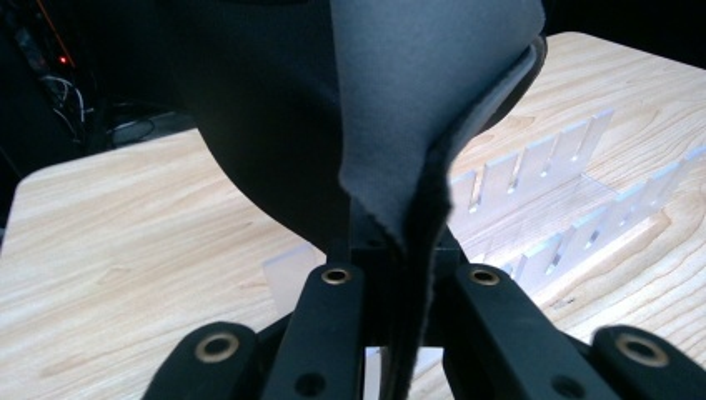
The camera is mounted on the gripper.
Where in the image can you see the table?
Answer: [125, 219]
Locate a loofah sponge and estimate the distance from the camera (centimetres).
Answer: loofah sponge not visible
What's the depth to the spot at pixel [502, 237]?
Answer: 27.5 cm
